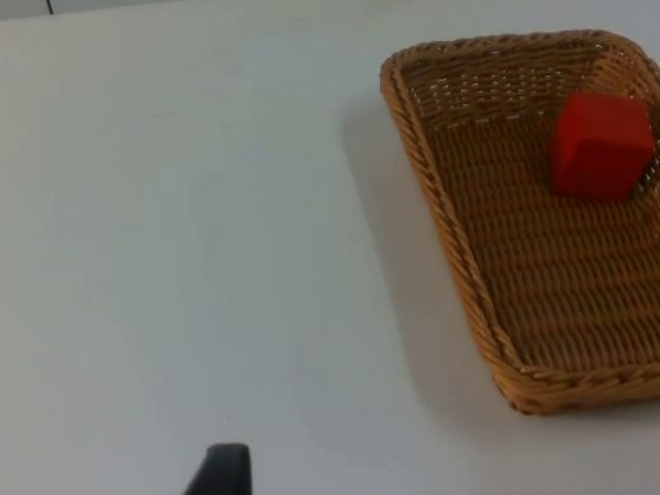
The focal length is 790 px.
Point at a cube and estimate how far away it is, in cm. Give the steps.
Location: (600, 146)
Edges: (595, 198), (610, 93)
Span in pixels = √((610 − 595)² + (198 − 93)²) = 106 px
Actual span ≈ 7.2 cm
Distance from the camera = focal length × actual span ÷ span in pixels = 790 × 7.2 ÷ 106 = 53.7 cm
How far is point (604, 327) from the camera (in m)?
0.48
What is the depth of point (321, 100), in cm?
66.1
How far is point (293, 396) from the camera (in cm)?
47.1
